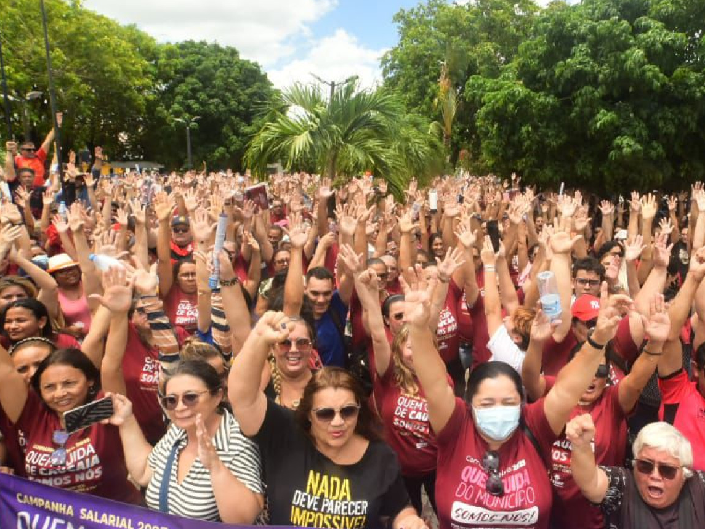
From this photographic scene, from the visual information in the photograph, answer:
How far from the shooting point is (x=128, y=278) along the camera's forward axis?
335 cm

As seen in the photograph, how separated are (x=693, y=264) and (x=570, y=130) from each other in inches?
363

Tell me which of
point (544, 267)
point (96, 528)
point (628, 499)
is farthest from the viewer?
point (544, 267)

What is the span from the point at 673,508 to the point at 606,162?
395 inches

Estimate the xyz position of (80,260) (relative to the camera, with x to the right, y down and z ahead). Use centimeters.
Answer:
(-214, -3, 484)

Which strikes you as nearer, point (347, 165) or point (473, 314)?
point (473, 314)

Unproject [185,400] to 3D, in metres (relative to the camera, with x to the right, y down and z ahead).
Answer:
(-0.69, 0.58, 2.52)

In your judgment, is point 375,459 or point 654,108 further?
point 654,108

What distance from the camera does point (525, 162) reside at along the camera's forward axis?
12.3m

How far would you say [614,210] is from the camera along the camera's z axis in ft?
29.3

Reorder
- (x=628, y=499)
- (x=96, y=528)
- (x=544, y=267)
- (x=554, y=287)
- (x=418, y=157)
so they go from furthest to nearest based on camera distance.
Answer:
(x=418, y=157)
(x=544, y=267)
(x=554, y=287)
(x=96, y=528)
(x=628, y=499)

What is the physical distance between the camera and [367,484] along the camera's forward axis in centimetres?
247

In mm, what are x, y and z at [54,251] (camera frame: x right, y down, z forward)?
(-3465, -158, 7199)

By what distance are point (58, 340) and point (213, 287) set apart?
0.98 m

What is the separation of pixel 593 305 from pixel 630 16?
10.0 metres

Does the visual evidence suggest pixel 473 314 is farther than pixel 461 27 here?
No

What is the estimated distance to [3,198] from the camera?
8.14 metres

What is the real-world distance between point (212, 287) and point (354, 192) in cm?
341

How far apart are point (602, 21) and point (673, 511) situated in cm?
1094

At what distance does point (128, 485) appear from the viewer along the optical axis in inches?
119

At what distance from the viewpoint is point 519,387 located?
96.6 inches

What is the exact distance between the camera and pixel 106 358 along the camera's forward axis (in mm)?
3256

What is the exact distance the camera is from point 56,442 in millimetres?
2872
